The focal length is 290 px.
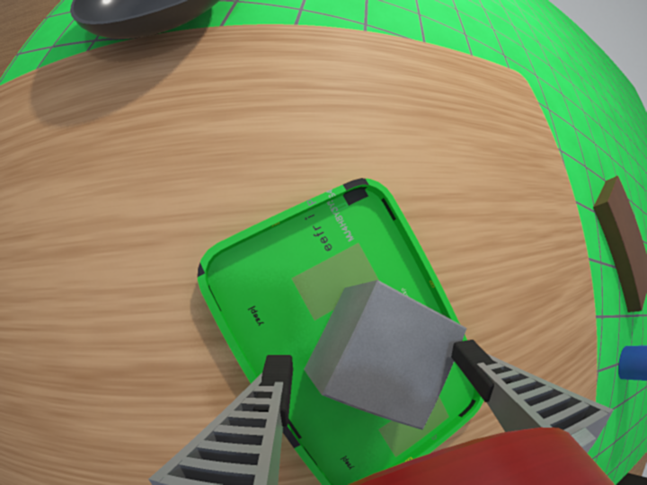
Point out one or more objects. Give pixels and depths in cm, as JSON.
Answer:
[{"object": "block", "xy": [385, 354], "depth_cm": 10.4}, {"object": "cylinder", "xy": [630, 362], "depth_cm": 18.9}, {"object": "box", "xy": [624, 242], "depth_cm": 21.0}, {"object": "tray", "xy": [295, 302], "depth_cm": 14.9}]

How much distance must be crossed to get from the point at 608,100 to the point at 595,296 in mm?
491

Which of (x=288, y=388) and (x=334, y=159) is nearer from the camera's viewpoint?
(x=288, y=388)

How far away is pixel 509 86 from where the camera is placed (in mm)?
241

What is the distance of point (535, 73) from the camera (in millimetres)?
269

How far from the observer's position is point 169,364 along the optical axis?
0.131m

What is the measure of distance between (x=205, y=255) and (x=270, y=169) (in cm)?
6.2

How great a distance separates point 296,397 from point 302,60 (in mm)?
219

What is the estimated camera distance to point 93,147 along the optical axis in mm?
143

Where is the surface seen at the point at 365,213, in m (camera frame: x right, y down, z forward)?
(0.024, -0.017, 0.167)

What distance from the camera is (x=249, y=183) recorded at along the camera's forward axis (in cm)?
16.0

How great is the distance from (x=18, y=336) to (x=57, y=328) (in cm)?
4.0

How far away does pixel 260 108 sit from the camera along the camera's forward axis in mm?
172

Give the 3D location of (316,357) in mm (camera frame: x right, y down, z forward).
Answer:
(-3, 54, 132)

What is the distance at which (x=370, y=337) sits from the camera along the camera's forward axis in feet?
0.342

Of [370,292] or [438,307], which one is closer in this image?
[370,292]

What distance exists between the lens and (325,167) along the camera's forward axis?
6.76 inches

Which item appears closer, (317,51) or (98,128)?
(98,128)
